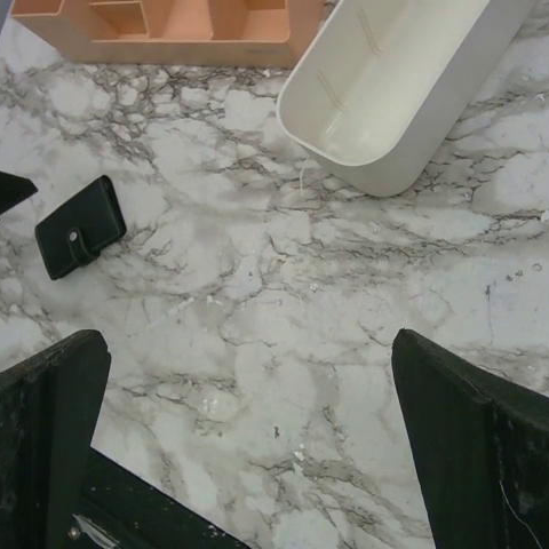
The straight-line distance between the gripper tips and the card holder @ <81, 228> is 0.425 metres.
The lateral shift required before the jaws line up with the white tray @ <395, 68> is 0.116 metres right.
